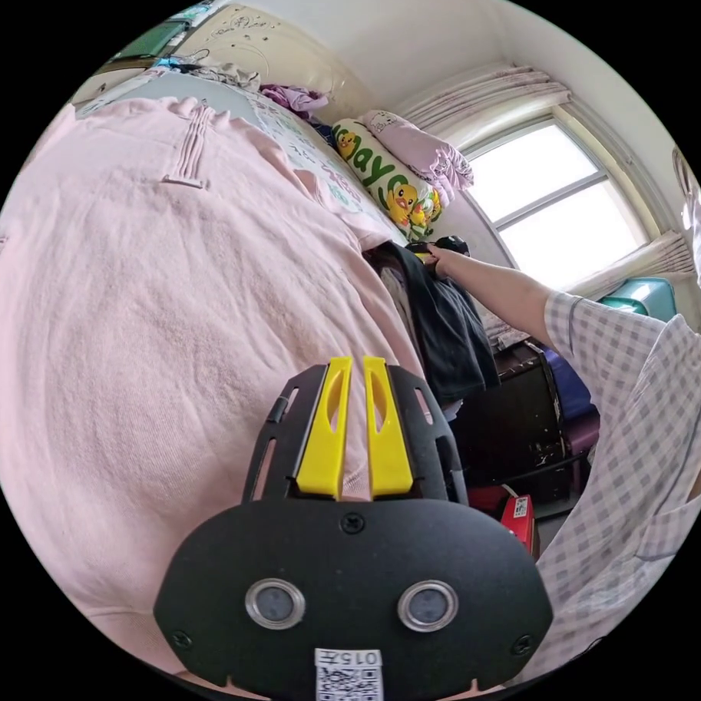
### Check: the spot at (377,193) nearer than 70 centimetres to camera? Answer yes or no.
No.

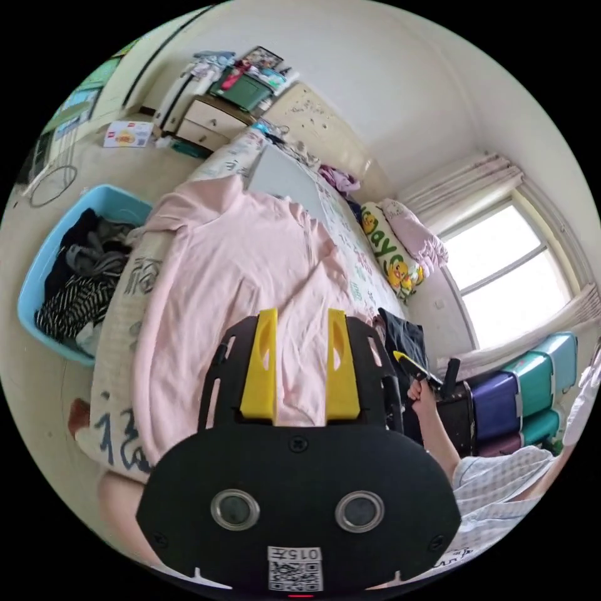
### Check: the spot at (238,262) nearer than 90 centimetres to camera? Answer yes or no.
Yes.

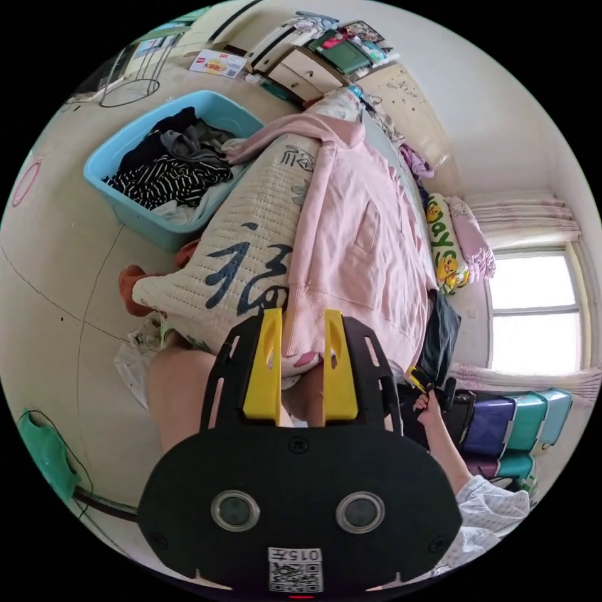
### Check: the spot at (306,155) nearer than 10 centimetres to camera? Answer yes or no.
No.

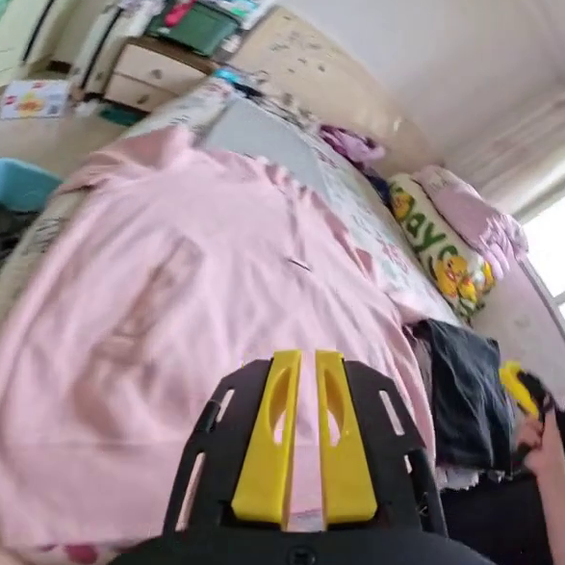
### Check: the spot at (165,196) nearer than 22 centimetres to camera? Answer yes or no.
No.

